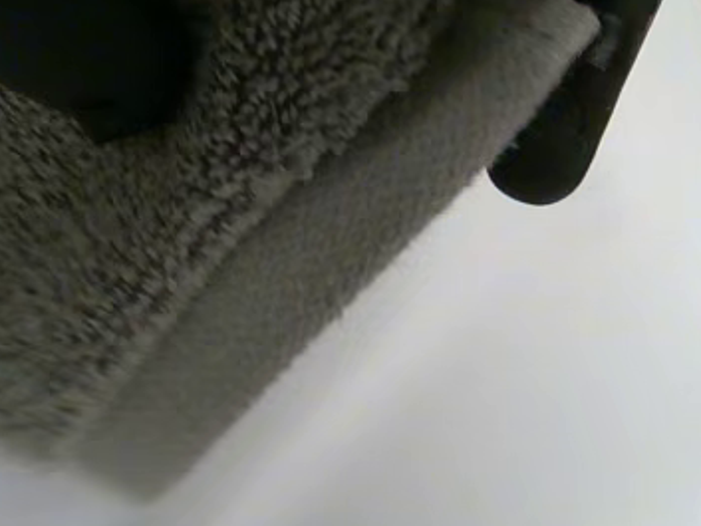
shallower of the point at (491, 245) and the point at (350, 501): the point at (350, 501)
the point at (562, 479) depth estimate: 25.0cm
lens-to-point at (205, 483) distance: 18.1cm
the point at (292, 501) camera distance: 19.3cm
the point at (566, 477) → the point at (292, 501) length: 9.9cm
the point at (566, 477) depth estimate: 25.1cm
